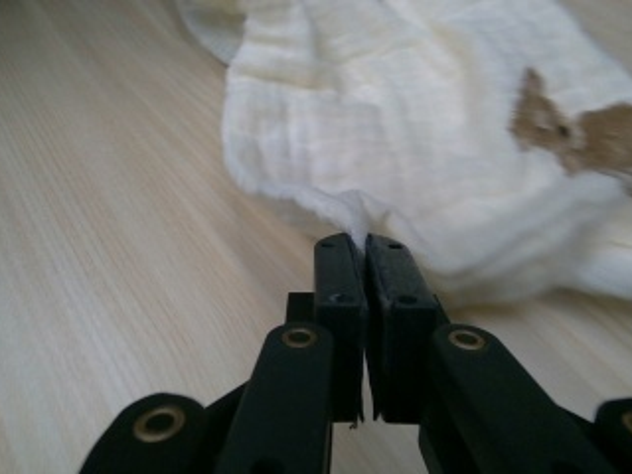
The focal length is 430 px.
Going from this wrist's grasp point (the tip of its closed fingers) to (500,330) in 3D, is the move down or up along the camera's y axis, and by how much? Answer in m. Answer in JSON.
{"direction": "down", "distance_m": 0.020}

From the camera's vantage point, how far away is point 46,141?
0.178m

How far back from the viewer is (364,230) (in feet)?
0.361

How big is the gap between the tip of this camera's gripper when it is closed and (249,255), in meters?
0.047

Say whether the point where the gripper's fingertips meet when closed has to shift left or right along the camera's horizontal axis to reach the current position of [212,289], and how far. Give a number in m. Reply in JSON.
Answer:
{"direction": "left", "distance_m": 0.043}

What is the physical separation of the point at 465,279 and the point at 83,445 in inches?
4.60

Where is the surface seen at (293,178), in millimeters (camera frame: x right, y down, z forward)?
(-7, -19, 137)

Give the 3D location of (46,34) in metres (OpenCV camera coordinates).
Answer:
(-0.134, -0.100, 0.210)

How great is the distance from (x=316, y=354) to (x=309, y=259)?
82 mm

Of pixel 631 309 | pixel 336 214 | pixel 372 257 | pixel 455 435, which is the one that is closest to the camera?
pixel 455 435

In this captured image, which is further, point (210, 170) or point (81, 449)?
point (210, 170)

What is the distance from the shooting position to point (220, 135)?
17.3 centimetres

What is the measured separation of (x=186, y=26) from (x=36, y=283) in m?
0.136

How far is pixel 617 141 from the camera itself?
13.3 cm

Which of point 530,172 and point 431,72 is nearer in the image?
point 530,172

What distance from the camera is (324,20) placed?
0.589ft

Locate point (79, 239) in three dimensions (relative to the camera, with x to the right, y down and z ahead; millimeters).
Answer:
(-85, 1, 154)

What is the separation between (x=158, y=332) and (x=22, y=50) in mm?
168

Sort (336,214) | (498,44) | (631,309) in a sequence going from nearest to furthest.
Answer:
(336,214), (631,309), (498,44)

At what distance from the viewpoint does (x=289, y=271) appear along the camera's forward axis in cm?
14.4

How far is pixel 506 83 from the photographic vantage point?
15.0cm

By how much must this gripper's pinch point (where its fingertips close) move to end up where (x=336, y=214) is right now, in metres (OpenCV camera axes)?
(-0.003, -0.012, 0.000)

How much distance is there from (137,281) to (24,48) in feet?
0.483

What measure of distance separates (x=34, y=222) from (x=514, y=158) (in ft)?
0.555

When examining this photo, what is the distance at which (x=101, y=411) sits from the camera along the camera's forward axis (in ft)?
0.416

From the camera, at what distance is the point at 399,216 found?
12.4 cm
